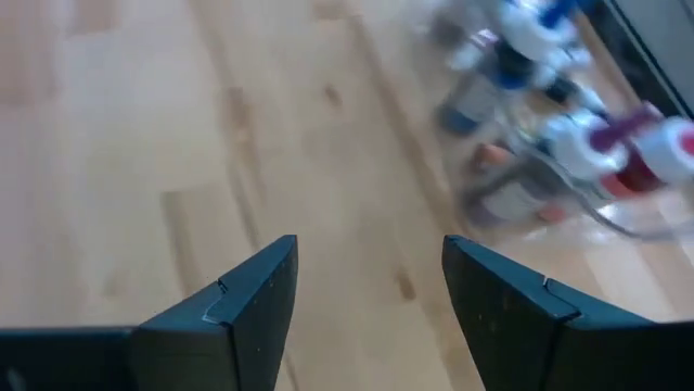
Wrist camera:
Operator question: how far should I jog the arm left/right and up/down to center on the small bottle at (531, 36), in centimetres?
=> 8.5 right and 6.9 up
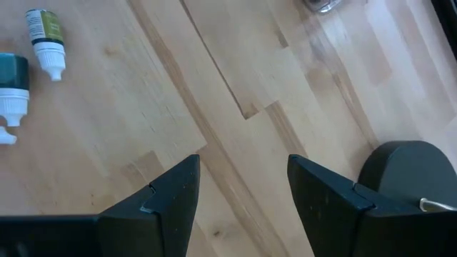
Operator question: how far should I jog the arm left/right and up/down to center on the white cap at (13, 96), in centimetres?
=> 15.3 left and 2.2 up
